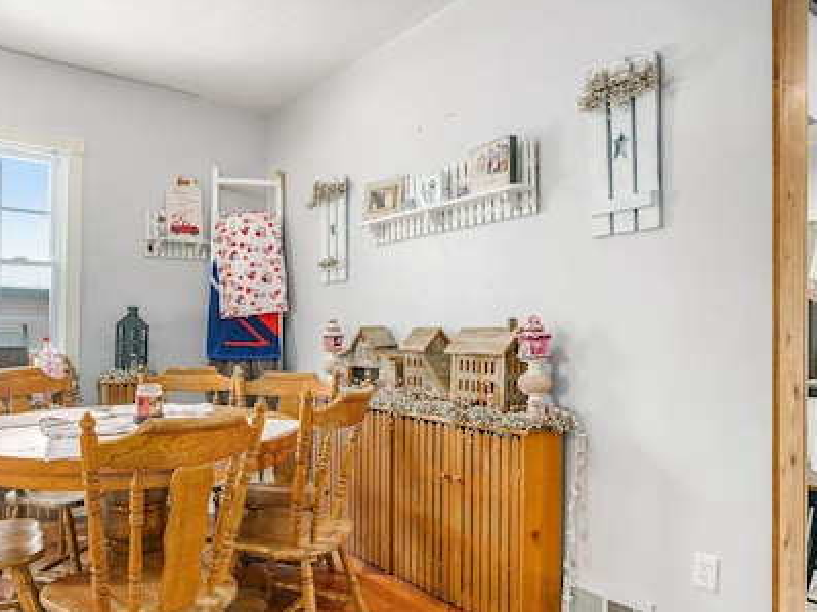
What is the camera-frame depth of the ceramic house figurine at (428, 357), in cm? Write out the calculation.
Edge pixels: (424, 327), (424, 394)
Real size across the line of sight ≈ 32.9 cm
Size in the image = 394 - 327 = 67 px
Focal length ≈ 620 px
Depth = focal length × real size / size in the image = 620 × 32.9 / 67 = 304.4 cm
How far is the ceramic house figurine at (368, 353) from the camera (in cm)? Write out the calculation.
Edge pixels: (385, 326), (348, 383)
Real size across the line of sight ≈ 37.2 cm
Size in the image = √((385 - 348)² + (383 - 326)²) = 68 px
Depth = focal length × real size / size in the image = 620 × 37.2 / 68 = 339.2 cm
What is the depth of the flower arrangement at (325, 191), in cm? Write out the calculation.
Edge pixels: (310, 195), (347, 191)
Real size across the line of sight ≈ 23.9 cm
Size in the image = √((347 - 310)² + (195 - 191)²) = 37 px
Depth = focal length × real size / size in the image = 620 × 23.9 / 37 = 400.5 cm
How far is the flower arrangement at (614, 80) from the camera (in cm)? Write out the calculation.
Edge pixels: (577, 99), (661, 65)
Real size across the line of sight ≈ 33.7 cm
Size in the image = √((661 - 577)² + (99 - 65)²) = 91 px
Depth = focal length × real size / size in the image = 620 × 33.7 / 91 = 229.6 cm
